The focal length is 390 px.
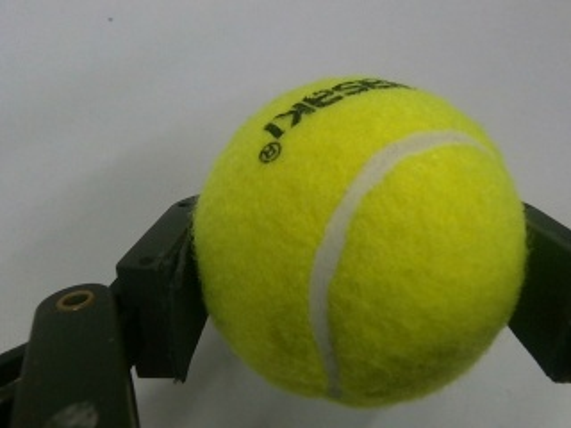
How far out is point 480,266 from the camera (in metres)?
0.061

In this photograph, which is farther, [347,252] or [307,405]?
[307,405]

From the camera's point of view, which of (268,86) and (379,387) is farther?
(268,86)

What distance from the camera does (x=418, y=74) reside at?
0.189 m

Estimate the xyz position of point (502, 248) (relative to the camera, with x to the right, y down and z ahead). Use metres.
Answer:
(0.037, 0.006, 0.064)

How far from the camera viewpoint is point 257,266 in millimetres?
65

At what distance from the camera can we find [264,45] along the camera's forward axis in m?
0.179

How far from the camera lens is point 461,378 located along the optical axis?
5.23 inches

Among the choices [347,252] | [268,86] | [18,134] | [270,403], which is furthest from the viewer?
[268,86]

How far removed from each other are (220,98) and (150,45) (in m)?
0.039

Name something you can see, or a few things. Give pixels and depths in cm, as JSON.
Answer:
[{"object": "tennis ball", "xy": [359, 241], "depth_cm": 5.9}]

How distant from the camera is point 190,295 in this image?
0.270ft

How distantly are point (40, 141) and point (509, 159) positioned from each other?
0.649 ft

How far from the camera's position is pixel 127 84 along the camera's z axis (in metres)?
0.160

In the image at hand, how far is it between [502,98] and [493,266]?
165 mm

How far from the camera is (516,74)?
0.201 m

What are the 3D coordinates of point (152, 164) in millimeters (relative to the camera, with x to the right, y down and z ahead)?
(-50, -18, 148)
